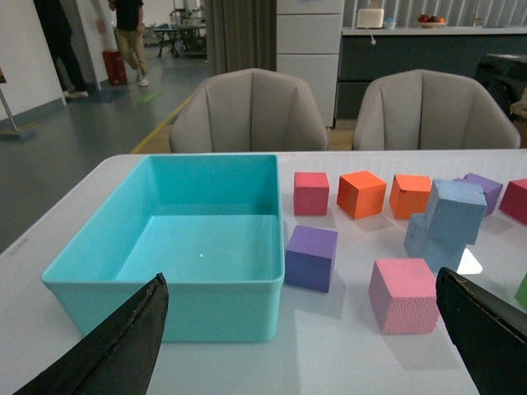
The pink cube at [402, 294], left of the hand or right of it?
Right!
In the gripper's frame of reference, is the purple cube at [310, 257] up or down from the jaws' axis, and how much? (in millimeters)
It's 194 mm down.
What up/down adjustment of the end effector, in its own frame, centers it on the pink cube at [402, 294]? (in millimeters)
The gripper should go 187 mm down.
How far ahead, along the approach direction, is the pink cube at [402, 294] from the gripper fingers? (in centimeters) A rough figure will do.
That'd be 17 cm.
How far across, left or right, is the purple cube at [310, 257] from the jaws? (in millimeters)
Around 50 mm right.
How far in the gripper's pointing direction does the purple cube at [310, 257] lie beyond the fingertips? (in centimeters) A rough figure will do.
Around 24 cm to go.
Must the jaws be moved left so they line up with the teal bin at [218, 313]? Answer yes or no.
yes
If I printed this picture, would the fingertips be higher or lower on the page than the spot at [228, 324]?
The fingertips are higher in the picture.
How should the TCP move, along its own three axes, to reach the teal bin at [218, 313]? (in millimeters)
It's 54 mm left, 195 mm down and 156 mm forward in the gripper's frame.
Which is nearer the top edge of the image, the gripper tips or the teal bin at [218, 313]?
The gripper tips are closer to the top edge than the teal bin at [218, 313].
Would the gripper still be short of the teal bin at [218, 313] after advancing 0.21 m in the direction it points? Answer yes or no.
no
